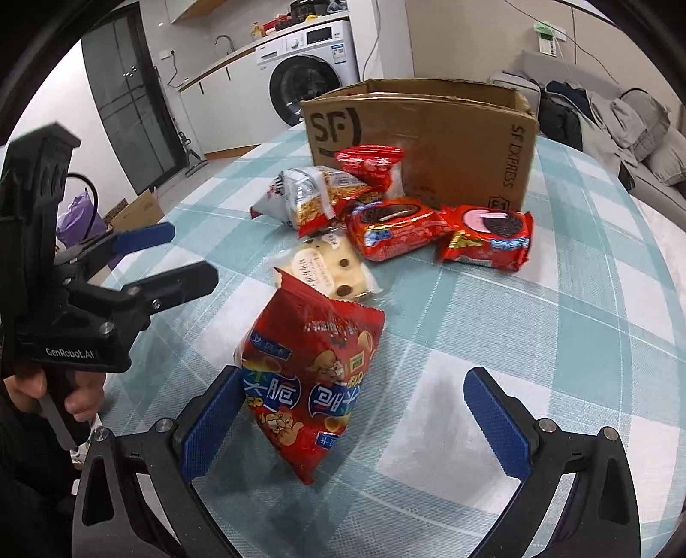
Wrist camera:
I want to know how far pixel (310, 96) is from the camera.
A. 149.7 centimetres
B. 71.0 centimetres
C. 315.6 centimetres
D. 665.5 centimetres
A
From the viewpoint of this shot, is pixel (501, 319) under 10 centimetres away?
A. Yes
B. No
B
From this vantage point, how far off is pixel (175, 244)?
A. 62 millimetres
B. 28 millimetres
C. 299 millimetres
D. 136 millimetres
C
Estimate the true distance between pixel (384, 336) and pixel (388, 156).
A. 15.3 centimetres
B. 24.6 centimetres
A
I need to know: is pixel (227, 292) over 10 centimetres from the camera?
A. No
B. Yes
B
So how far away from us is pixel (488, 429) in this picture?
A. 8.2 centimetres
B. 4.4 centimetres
A
